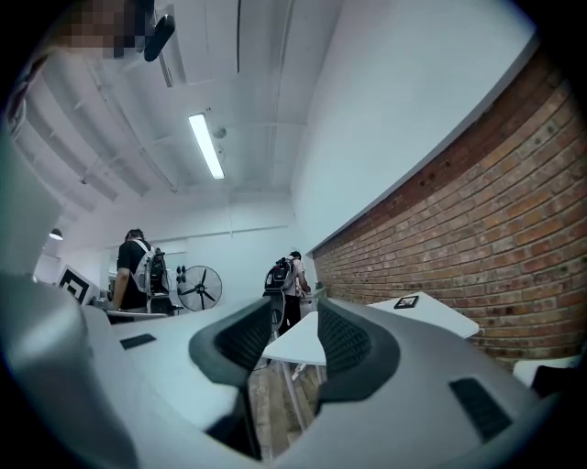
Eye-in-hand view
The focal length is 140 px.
**Question:** Is the camera more than 5.4 m away from point <254, 186>? Reply YES or NO.
**Answer:** NO

**Question:** what's the real distance point <271, 234> to point <357, 228>
**Answer:** Measured point to point, point <271, 234> and point <357, 228> are 1.99 m apart.

**Question:** How far off is point <357, 228> from whoever took this picture?
**Answer:** In this image, the depth of point <357, 228> is roughly 1.30 m.

**Question:** Less than 1 m from the camera: is that where point <226, 265> is? Reply YES or NO.
**Answer:** NO

